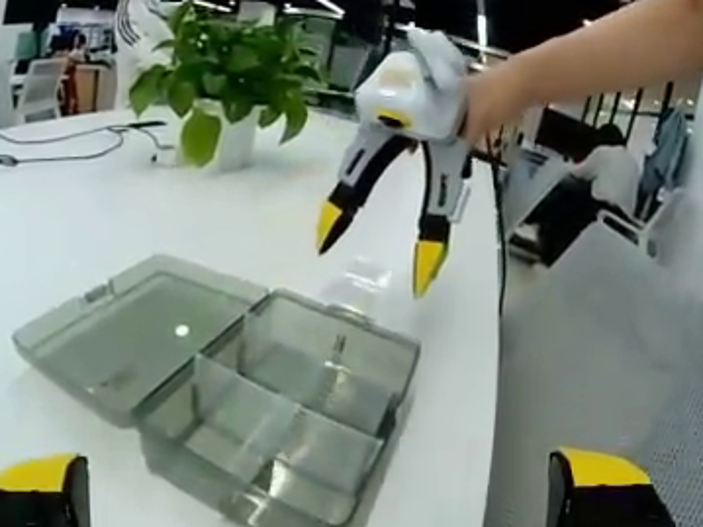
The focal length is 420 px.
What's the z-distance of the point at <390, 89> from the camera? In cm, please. 27.3 centimeters.
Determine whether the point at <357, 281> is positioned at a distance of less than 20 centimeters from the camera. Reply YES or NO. NO.
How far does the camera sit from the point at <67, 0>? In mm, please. 3541 millimeters.
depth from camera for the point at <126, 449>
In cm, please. 19.5 centimeters.
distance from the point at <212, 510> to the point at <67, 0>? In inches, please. 236.1 inches.
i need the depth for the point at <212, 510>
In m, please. 0.180 meters.
